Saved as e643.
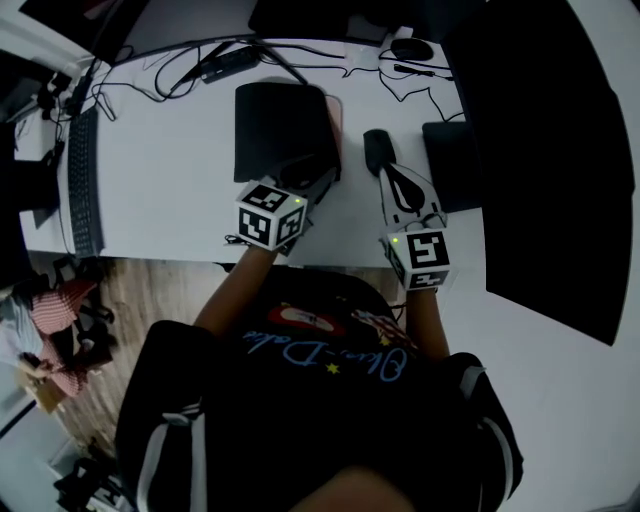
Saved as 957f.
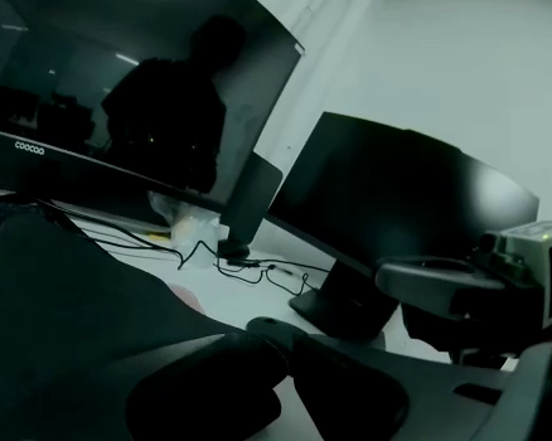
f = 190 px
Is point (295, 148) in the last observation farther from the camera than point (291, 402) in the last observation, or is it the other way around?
Point (295, 148) in the last observation
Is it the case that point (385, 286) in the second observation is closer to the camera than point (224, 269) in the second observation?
Yes
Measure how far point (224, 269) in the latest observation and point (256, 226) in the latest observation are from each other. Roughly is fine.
201 millimetres
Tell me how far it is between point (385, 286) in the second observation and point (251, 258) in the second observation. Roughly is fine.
407 millimetres
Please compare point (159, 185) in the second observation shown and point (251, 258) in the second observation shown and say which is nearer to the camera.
Point (159, 185) in the second observation shown
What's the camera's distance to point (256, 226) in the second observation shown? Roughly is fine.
540 millimetres
